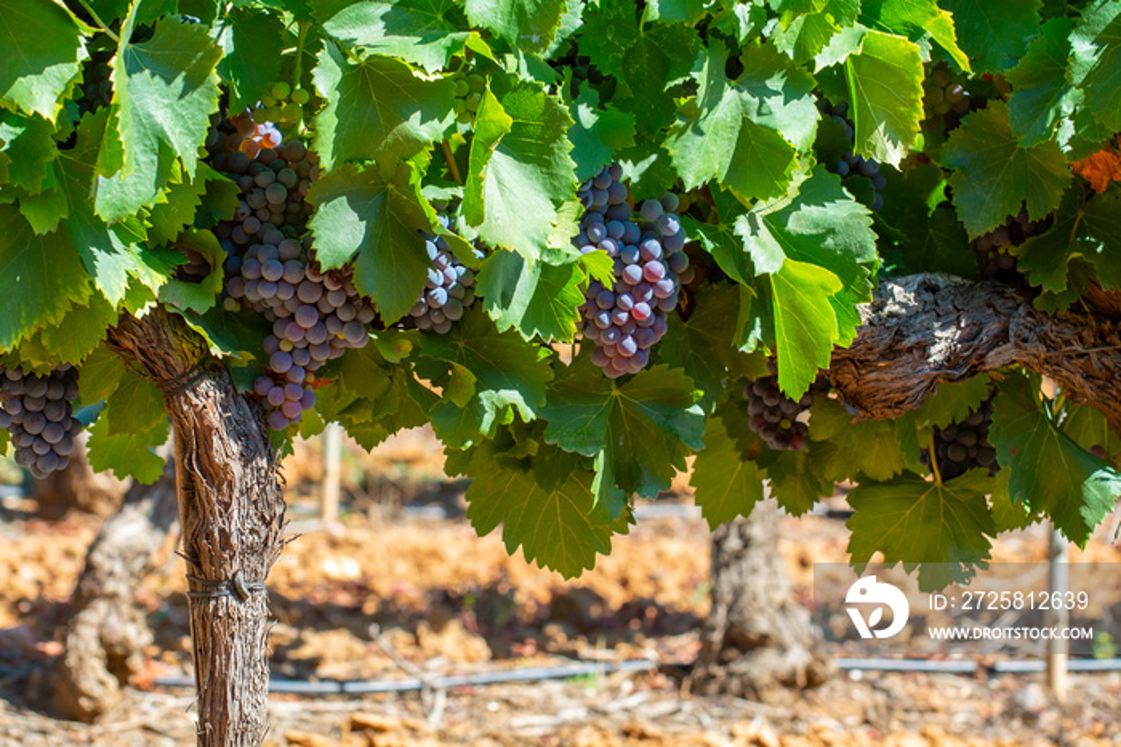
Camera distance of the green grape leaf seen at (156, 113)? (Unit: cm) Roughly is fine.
110

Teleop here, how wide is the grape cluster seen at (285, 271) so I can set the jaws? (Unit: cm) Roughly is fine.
9

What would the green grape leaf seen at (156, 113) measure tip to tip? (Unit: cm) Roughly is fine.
14

